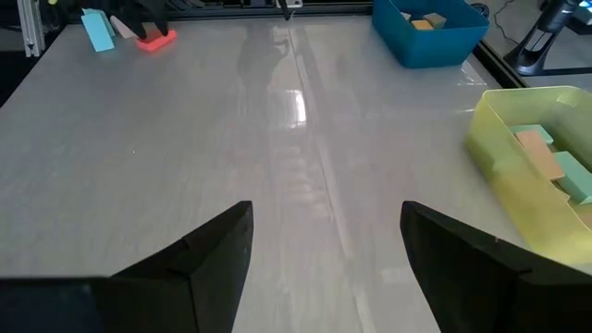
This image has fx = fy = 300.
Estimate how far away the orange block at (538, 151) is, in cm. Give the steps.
True size ≈ 6.1 cm
Endpoints: (526, 131), (556, 179)
Size in pixels = √((556 − 526)² + (179 − 131)²) = 57 px
Distance from the camera = focal length × true size ÷ size in pixels = 300 × 6.1 ÷ 57 = 32.1 cm
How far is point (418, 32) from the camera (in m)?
0.429
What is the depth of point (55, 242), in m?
0.286
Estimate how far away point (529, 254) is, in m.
0.066
